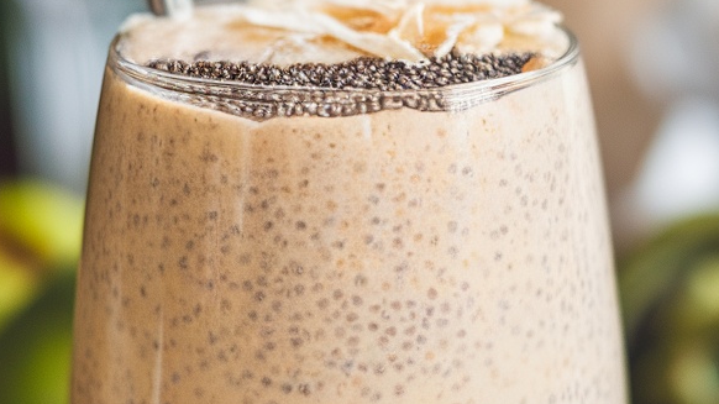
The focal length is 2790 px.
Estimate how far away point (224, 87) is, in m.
0.335
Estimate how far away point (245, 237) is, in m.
0.334
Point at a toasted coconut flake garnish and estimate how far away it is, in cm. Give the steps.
Pixel: (356, 25)
Opposite edges: (126, 35), (557, 17)
Size in the image = √((557 - 126)² + (35 - 17)²) = 431 px
Real size ≈ 5.5 cm
Distance = focal length · real size / size in the image = 2790 · 5.5 / 431 = 35.6 cm
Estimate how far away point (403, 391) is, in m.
0.335
